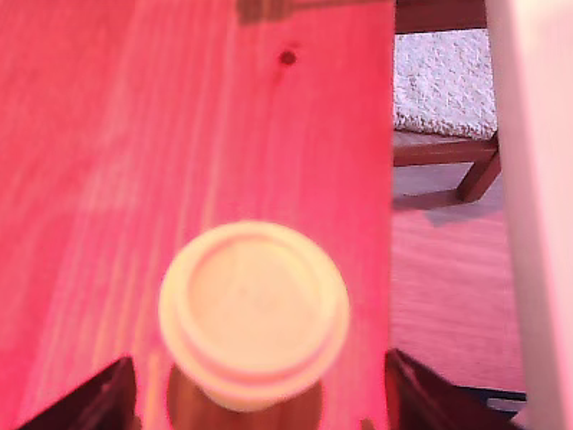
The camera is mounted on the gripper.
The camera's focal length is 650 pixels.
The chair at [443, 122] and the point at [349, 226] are 1.015 m apart.
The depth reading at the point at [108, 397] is 0.105 m.
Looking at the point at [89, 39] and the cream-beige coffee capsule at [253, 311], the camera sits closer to the cream-beige coffee capsule at [253, 311].
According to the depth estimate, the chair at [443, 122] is 1.150 m from the camera.
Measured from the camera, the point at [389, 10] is 0.224 m away.
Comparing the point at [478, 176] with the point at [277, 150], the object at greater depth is the point at [478, 176].
